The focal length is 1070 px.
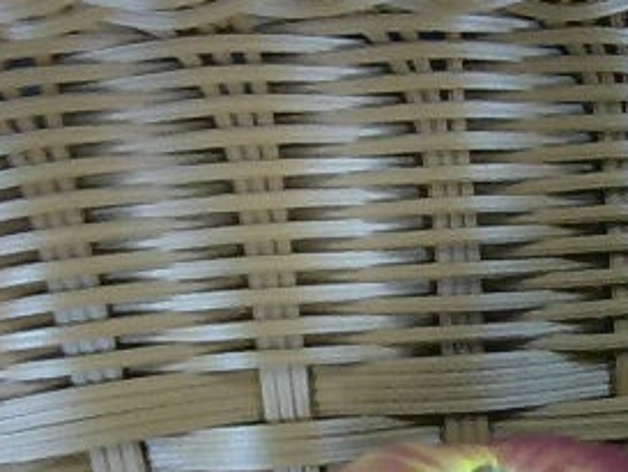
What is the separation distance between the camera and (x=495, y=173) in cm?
19.7

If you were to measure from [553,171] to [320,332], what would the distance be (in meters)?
0.053

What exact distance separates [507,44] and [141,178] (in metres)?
0.071

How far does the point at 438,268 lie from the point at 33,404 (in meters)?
0.075

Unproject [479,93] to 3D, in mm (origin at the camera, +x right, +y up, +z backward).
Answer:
(31, 27, -201)

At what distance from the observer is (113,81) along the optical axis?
195 mm

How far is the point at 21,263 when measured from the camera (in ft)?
0.633

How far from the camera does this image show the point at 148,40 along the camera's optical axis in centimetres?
19.5

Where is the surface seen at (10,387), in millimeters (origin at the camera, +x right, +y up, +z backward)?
(-52, -27, -193)

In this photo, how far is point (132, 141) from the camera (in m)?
0.194

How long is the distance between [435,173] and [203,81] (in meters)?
0.044

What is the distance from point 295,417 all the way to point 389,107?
0.194 ft

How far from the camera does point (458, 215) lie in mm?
197

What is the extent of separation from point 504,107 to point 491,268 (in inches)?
1.18

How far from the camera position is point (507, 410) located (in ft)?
0.653

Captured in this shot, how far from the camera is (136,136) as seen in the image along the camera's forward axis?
0.194 m

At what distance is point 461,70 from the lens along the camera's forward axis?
0.656 feet

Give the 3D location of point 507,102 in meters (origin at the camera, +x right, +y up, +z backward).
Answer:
(0.036, 0.025, -0.200)
